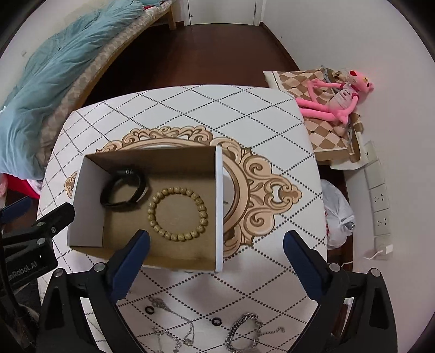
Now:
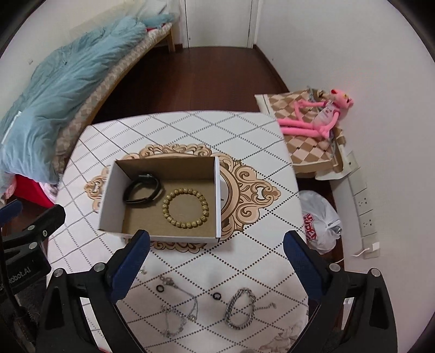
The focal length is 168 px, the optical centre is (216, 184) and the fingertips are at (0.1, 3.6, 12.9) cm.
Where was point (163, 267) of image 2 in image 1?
[152, 287]
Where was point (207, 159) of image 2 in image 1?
[205, 149]
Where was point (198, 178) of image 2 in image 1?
[194, 172]
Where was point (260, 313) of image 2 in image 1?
[265, 338]
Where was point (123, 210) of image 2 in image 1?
[103, 214]
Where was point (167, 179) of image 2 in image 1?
[154, 174]
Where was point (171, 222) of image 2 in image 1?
[159, 233]
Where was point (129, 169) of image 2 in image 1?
[104, 163]
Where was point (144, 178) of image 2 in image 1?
[123, 175]
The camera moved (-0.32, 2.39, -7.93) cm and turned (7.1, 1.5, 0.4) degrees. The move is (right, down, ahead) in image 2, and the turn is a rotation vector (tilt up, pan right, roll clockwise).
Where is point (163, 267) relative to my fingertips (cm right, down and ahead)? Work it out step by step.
Match in image 1: (152, 287)
Lens distortion: too large to triangulate
Depth ≈ 24.1 cm
Right of the camera ≈ -8.6 cm
Down from the camera ≈ 13.6 cm
Offset = (right, down, depth) - fingertips = (-8.6, 13.6, 24.1) - (0.1, 3.6, 12.9) = (-8.7, 10.0, 11.2) cm
Would closing now pinch that exact spot? no
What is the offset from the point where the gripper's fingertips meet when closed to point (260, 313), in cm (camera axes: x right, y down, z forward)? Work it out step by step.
Match in image 1: (265, 338)
Lens distortion: too large to triangulate
Depth ≈ 20.6 cm
Right of the camera ≈ 7.1 cm
Down from the camera ≈ 20.9 cm
Offset = (right, down, depth) - fingertips = (7.1, 20.9, 20.6) - (0.1, 3.6, 12.9) = (7.0, 17.3, 7.7) cm
Would closing now pinch that exact spot? no
